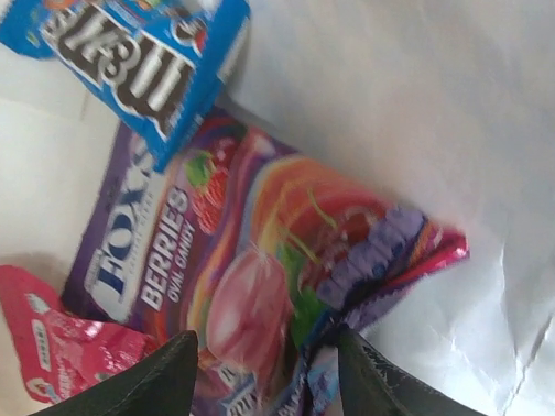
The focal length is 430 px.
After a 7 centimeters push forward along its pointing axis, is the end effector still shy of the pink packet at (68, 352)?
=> no
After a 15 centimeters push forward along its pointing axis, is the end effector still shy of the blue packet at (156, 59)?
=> no
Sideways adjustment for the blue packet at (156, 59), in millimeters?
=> Maybe 38 millimeters to the left.
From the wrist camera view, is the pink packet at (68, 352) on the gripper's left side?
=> yes
